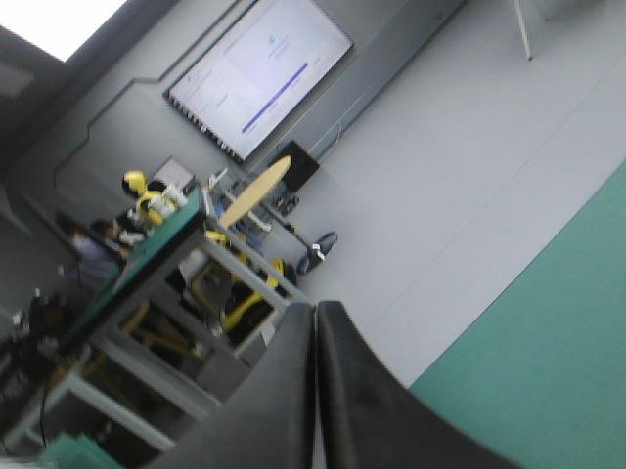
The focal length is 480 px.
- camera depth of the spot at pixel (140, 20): 512.5 centimetres
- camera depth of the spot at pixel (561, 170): 195.1 centimetres
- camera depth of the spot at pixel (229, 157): 544.7 centimetres
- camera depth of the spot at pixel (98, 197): 533.7 centimetres
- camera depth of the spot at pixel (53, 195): 529.3 centimetres
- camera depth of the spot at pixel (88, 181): 530.2 centimetres
